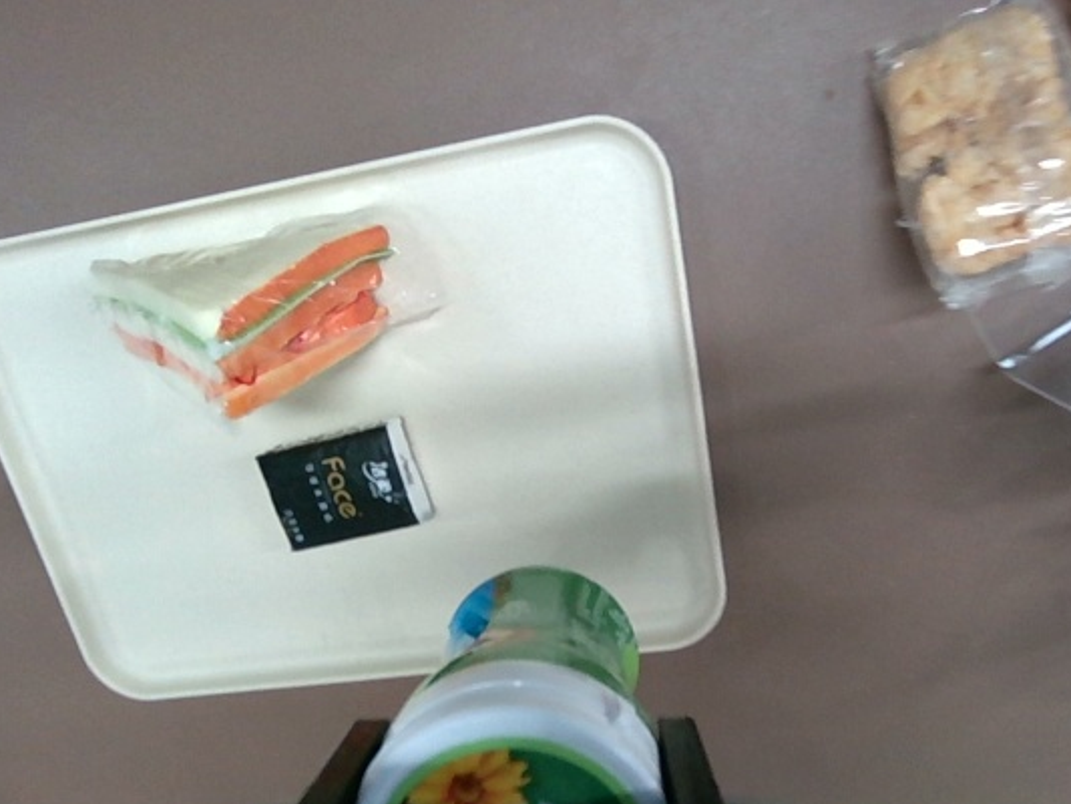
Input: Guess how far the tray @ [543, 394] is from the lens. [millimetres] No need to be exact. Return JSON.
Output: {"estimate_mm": 389}
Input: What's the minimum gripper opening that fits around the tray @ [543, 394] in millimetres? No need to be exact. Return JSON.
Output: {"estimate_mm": 271}
